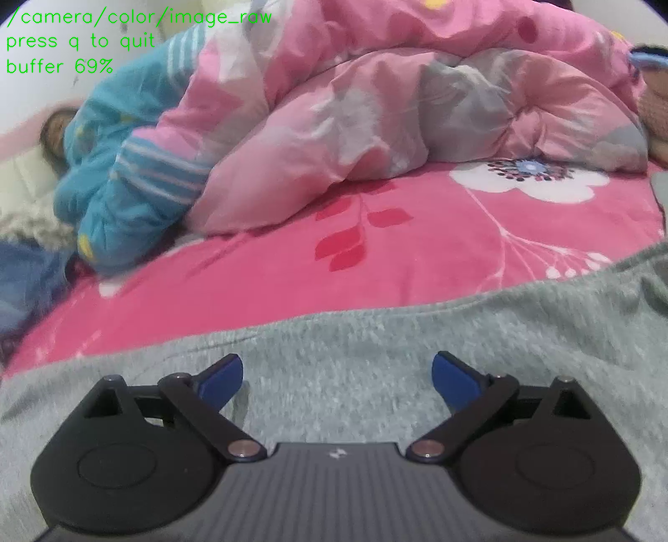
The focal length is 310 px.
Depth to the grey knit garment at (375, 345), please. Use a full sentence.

The camera depth at the grey knit garment at (375, 345) is 15.7cm.

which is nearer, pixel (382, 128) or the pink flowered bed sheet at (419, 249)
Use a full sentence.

Of pixel (382, 128) and the pink flowered bed sheet at (419, 249), nearest the camera position is the pink flowered bed sheet at (419, 249).

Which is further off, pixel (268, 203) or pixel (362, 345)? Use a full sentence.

Seen from the camera, of pixel (268, 203) and pixel (362, 345) the further one is pixel (268, 203).

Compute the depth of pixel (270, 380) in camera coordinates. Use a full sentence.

The camera depth at pixel (270, 380) is 15.4cm.

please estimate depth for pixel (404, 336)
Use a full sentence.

Looking through the camera, pixel (404, 336) is about 15.7cm away.

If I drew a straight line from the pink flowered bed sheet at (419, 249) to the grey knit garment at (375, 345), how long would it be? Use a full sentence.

The pink flowered bed sheet at (419, 249) and the grey knit garment at (375, 345) sit about 13.0cm from each other.

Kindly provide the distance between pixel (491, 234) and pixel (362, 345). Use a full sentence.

The vector from pixel (491, 234) to pixel (362, 345) has a length of 17.3cm.

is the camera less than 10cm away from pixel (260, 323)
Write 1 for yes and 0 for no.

0

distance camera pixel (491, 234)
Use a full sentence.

From the lens, pixel (491, 234) is about 25.1cm away.

